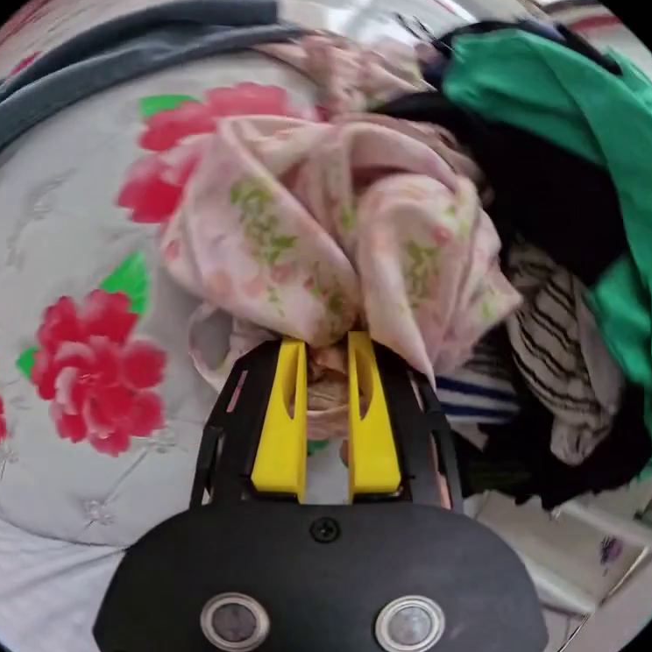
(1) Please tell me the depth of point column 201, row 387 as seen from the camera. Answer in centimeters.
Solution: 24.9 centimeters
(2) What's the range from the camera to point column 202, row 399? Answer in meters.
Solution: 0.249 meters
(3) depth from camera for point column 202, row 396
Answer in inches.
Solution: 9.8 inches
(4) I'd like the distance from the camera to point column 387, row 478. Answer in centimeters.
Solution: 5.9 centimeters
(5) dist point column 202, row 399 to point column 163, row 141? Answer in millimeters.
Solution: 326 millimeters
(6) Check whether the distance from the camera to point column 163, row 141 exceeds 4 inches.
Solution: yes
